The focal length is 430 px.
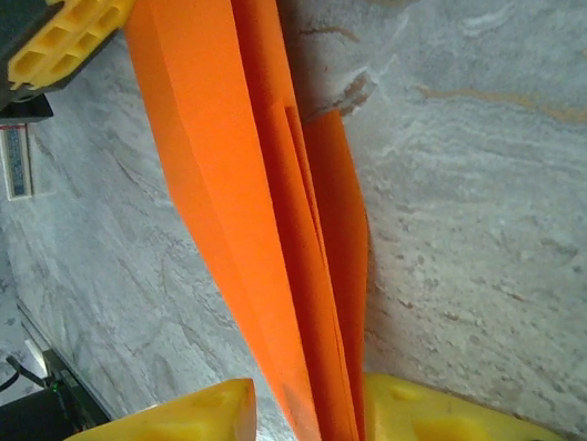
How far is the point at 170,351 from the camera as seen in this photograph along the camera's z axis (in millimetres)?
208

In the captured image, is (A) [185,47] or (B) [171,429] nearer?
(B) [171,429]

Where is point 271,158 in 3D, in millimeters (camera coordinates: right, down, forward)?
(-5, -14, 97)

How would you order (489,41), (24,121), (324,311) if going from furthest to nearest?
(24,121)
(324,311)
(489,41)

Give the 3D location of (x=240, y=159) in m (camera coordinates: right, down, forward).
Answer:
(-0.013, -0.014, 0.104)

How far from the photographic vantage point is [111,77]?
0.639 feet

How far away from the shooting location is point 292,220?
9.4 centimetres

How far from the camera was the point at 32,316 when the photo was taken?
0.554 m

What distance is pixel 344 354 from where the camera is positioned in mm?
88

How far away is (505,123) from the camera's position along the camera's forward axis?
0.071 meters

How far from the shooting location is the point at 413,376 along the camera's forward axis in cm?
9.6

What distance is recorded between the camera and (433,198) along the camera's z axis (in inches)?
3.30

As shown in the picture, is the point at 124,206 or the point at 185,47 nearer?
the point at 185,47

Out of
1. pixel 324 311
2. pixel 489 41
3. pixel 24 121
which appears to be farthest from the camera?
pixel 24 121

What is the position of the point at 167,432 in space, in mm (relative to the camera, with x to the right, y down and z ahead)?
(-21, 35, 71)

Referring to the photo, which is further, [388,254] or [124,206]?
[124,206]

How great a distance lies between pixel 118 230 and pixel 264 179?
159 millimetres

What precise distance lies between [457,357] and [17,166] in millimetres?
384

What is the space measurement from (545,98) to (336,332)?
2.23 inches

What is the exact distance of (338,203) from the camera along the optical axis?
0.317 ft

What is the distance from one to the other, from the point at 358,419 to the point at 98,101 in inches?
7.57

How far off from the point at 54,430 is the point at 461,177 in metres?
0.444
